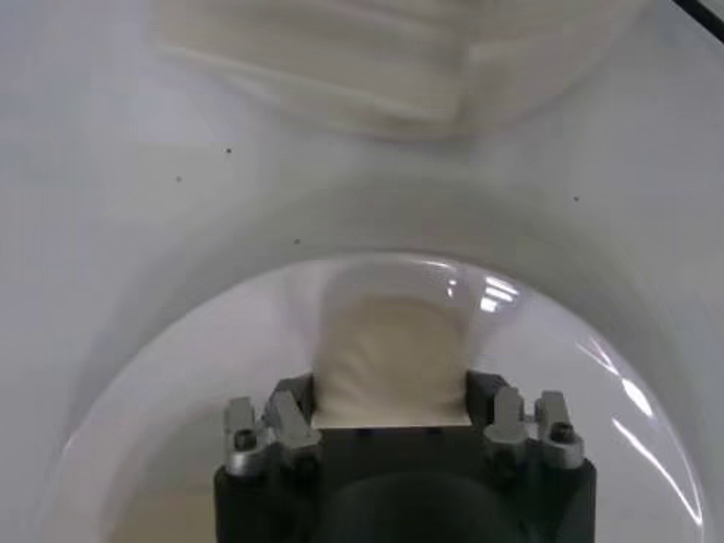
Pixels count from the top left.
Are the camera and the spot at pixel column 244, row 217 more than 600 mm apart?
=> no
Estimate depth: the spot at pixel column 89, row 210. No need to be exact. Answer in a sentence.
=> The spot at pixel column 89, row 210 appears at a camera distance of 255 mm.
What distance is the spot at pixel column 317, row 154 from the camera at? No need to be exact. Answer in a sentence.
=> The camera sees the spot at pixel column 317, row 154 at a depth of 263 mm.
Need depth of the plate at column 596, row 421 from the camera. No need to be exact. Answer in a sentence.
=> In camera coordinates, the plate at column 596, row 421 has a depth of 238 mm.
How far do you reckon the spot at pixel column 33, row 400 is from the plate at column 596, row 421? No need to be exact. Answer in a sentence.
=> The actual distance between the spot at pixel column 33, row 400 and the plate at column 596, row 421 is close to 281 mm.
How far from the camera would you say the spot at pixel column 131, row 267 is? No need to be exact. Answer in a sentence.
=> Along the camera's viewing axis, the spot at pixel column 131, row 267 is 252 mm out.
